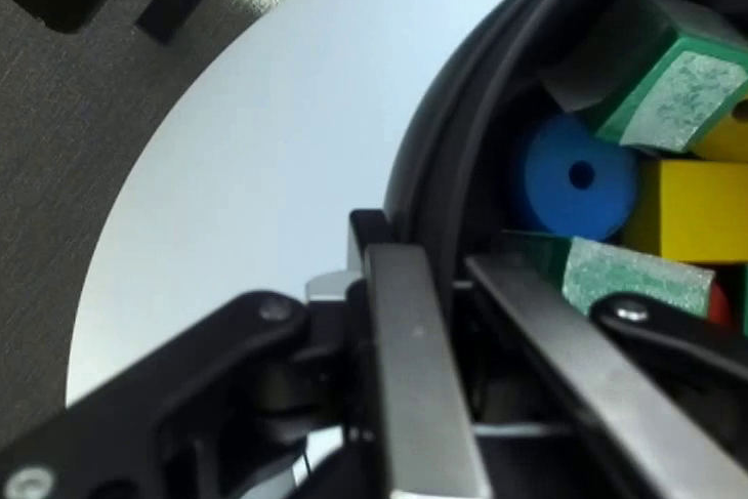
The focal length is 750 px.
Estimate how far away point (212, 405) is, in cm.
9.8
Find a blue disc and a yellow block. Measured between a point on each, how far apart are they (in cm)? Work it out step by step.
Blue disc: at (577, 185), depth ≈ 19.1 cm
Yellow block: at (692, 224), depth ≈ 18.1 cm
Difference across the image ≈ 2.5 cm
Depth difference = 19.1 − 18.1 = 1.0 cm
Total distance = √(difference across the image² + depth difference²) = √(2.5² + 1.0²) = 2.7 cm
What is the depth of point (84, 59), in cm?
144.0
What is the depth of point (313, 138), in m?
0.693
